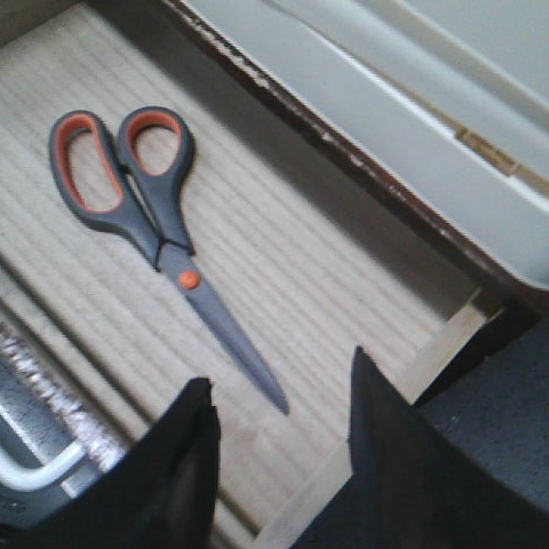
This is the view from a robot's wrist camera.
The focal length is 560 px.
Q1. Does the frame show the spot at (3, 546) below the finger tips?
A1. Yes.

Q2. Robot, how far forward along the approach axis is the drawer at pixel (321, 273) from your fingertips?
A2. 0.179 m.

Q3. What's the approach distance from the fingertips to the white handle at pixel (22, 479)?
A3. 0.072 m.

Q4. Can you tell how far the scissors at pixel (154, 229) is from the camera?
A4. 0.295 m.

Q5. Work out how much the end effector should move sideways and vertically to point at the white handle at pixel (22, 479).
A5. Left by 0.099 m, down by 0.081 m.

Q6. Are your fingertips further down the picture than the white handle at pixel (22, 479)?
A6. No.

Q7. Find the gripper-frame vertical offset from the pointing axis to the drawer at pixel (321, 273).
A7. Down by 0.040 m.

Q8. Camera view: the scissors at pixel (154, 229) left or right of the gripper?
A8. Left.

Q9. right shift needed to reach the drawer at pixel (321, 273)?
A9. Yes.

